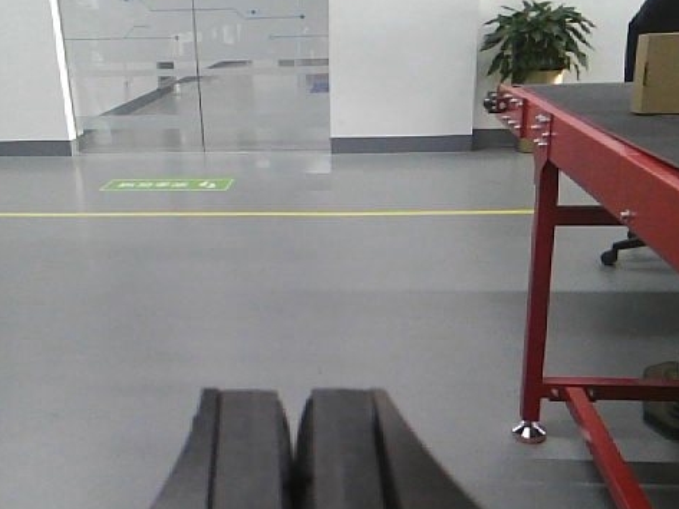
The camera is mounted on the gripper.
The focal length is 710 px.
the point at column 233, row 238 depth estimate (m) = 3.01
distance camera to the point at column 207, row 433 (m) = 0.10
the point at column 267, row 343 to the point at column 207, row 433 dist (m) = 2.02
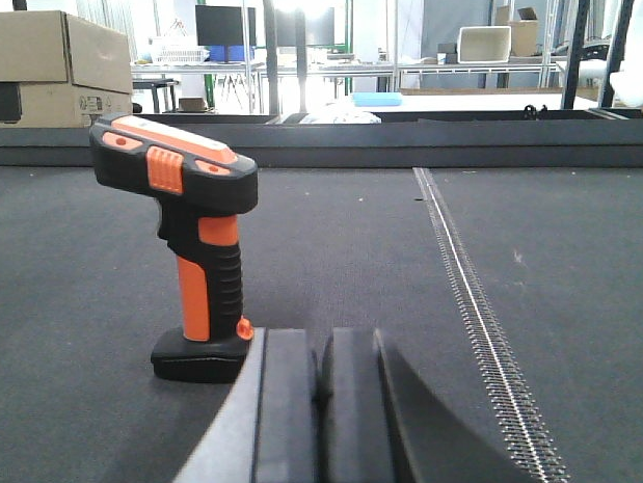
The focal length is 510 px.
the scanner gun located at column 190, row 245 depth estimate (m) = 0.35
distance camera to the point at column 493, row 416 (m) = 0.34
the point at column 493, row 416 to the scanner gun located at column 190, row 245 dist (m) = 0.23
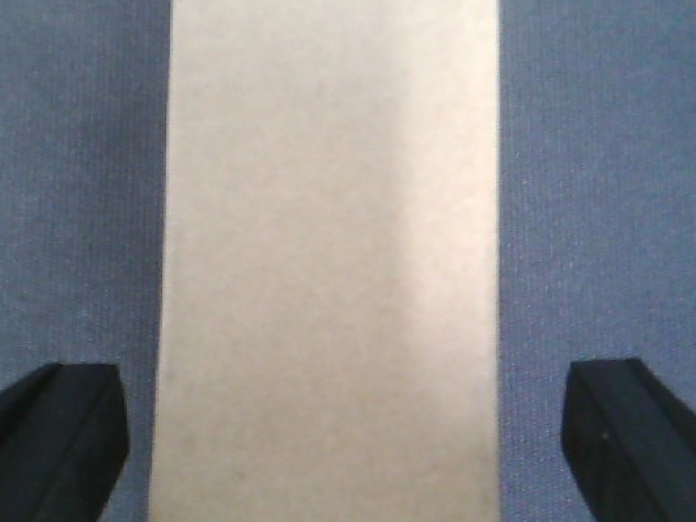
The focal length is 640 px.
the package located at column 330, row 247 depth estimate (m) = 0.11
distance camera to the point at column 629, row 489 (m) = 0.08
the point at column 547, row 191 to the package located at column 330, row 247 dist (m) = 0.18
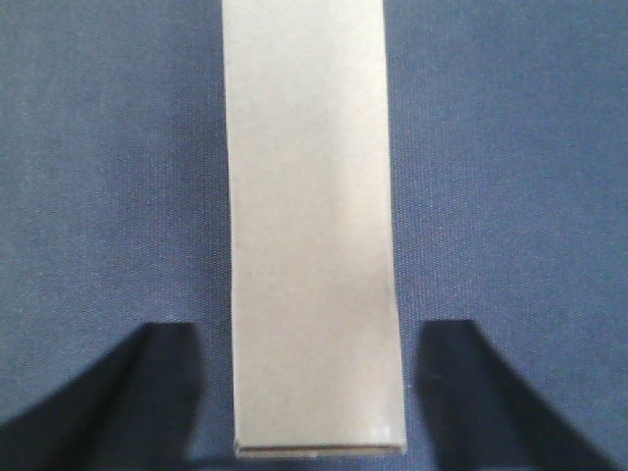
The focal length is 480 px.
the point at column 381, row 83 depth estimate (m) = 0.14
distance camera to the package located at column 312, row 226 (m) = 0.13
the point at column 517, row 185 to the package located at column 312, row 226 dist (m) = 0.22
